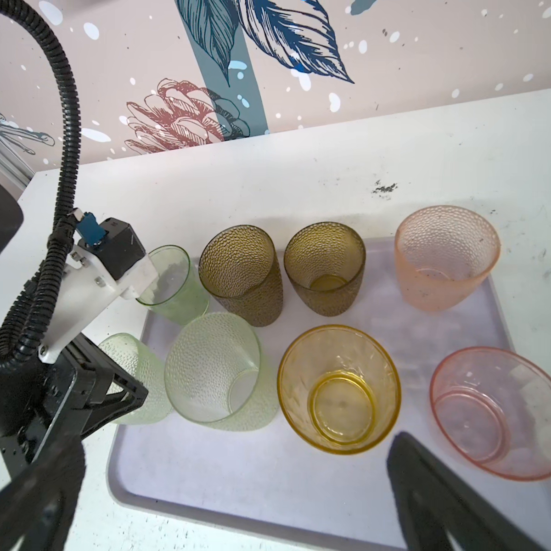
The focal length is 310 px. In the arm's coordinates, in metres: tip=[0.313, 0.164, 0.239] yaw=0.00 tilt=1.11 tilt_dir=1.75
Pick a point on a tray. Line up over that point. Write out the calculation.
Tray: at (255, 483)
Going straight down, the gripper lands at: (323, 483)
Offset right in the picture ≈ -0.061 m
Offset up in the picture ≈ 0.001 m
Picture right, in the arm's axes = (cos(yaw), sin(yaw)) = (cos(0.00), sin(0.00)) = (1.000, 0.000)
Picture up, in the arm's axes = (-sin(yaw), cos(yaw)) = (0.000, 1.000)
Move = offset right * picture right + offset up * picture up = -0.061 * (1.000, 0.000) + 0.001 * (0.000, 1.000) = (-0.061, 0.001) m
Goal = tip + move = (0.313, 0.164) + (-0.061, 0.001) = (0.252, 0.165) m
Distance to move = sqrt((-0.061)^2 + 0.001^2) = 0.061 m
Lined up before the move (within 0.02 m)? 0.061 >= 0.02, so no
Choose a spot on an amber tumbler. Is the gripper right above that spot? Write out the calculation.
Amber tumbler: at (325, 253)
Going straight down, the gripper lands at: (323, 483)
Offset right in the picture ≈ 0.039 m
Offset up in the picture ≈ 0.191 m
Picture right, in the arm's axes = (cos(yaw), sin(yaw)) = (cos(0.00), sin(0.00)) = (1.000, 0.000)
Picture up, in the arm's axes = (-sin(yaw), cos(yaw)) = (0.000, 1.000)
Move = offset right * picture right + offset up * picture up = 0.039 * (1.000, 0.000) + 0.191 * (0.000, 1.000) = (0.039, 0.191) m
Goal = tip + move = (0.313, 0.164) + (0.039, 0.191) = (0.352, 0.355) m
Distance to move = sqrt(0.039^2 + 0.191^2) = 0.195 m
Lined up (within 0.02 m)? 0.195 >= 0.02, so no
